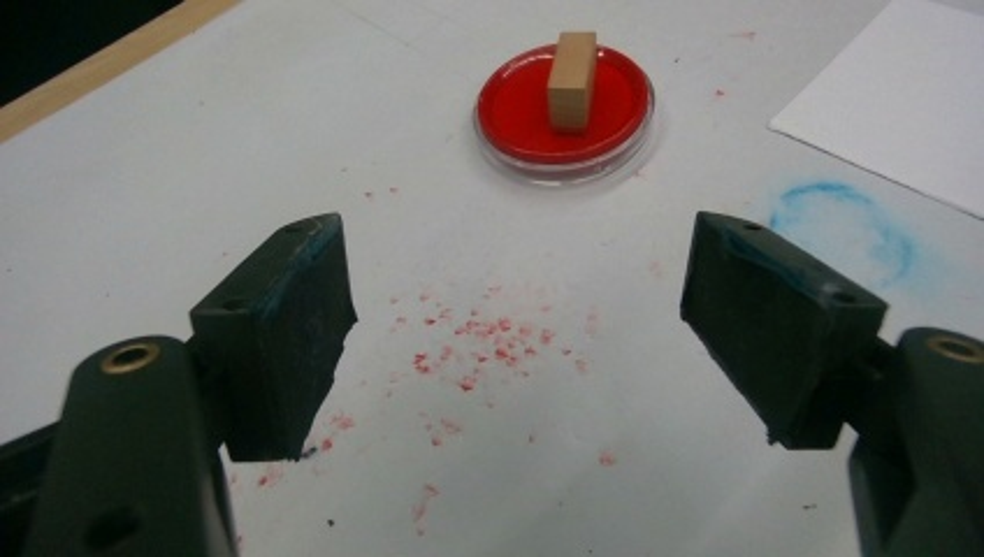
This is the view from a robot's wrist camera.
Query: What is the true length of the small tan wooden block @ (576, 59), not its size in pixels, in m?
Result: 0.039 m.
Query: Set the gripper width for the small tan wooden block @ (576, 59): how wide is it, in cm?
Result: 1.7 cm.
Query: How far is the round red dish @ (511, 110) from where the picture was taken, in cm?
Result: 22.6 cm.
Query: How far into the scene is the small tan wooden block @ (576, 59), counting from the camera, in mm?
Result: 198 mm.
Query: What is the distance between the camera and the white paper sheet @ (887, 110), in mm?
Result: 205 mm.
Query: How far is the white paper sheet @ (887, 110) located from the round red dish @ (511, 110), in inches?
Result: 6.1 in.
